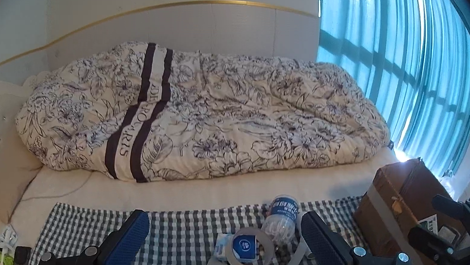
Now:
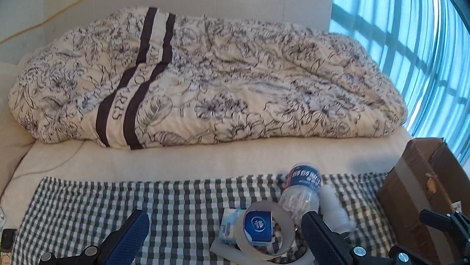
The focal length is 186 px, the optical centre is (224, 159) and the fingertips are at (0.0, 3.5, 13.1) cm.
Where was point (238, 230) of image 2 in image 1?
[228, 250]
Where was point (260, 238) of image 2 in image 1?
[246, 256]
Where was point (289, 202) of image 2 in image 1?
[269, 227]
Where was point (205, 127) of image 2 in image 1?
[201, 165]
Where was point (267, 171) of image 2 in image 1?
[254, 202]
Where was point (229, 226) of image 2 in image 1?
[222, 247]
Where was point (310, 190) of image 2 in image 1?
[287, 218]
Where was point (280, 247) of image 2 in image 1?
[264, 263]
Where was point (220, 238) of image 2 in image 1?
[214, 257]
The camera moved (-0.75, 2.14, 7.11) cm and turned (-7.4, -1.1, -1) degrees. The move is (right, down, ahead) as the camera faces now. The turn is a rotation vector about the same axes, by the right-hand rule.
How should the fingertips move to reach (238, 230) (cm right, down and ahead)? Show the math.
Same point in image 1: (228, 250)
Lens distortion: small
With the camera's turn undone = (228, 250) rotated by (7.4, 1.1, 1) degrees = (230, 222)
Shift in x = 230 - 238 = -8 px, too small to triangulate
Depth ≈ 22.4 cm
Right of the camera ≈ 1.8 cm
Down from the camera ≈ 9.0 cm
Offset = (right, down, depth) - fingertips = (1.8, 9.0, 22.4) - (0.0, 3.5, 13.1) = (1.8, 5.5, 9.3) cm
Between the fingers? no
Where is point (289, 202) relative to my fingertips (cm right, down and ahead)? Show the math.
Same point in image 1: (269, 227)
Lens distortion: small
With the camera's turn undone = (269, 227) rotated by (7.4, 1.1, 1) degrees = (270, 202)
Shift in x = 270 - 289 = -19 px
Pixels from centre = 270 - 224 = 46 px
Depth = (focal length × move right - pixels from centre × move ahead) / shift = (186 × (-0.75) - 46 × 7.11) / (-19) = (-139.5 - 327.06) / (-19) = -466.56 / (-19) = 24.6 cm
Right of the camera ≈ 9.1 cm
Down from the camera ≈ 6.1 cm
Offset = (right, down, depth) - fingertips = (9.1, 6.1, 24.6) - (0.0, 3.5, 13.1) = (9.1, 2.6, 11.5) cm
Between the fingers? no
